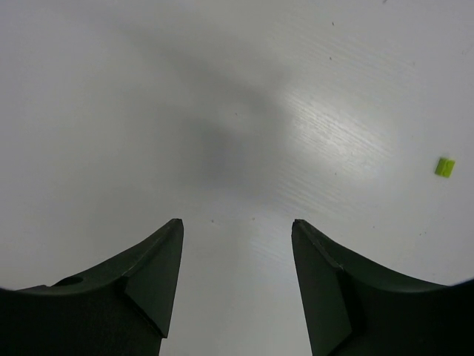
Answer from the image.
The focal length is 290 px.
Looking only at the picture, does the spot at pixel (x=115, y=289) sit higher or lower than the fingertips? The spot at pixel (x=115, y=289) is lower in the picture.
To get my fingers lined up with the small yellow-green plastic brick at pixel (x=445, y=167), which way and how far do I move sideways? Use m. Maybe 0.186 metres right.
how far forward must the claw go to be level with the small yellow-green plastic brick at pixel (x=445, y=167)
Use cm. 9.7 centimetres forward.
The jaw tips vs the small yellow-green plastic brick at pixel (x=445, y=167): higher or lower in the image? In the image, the jaw tips appear lower than the small yellow-green plastic brick at pixel (x=445, y=167).
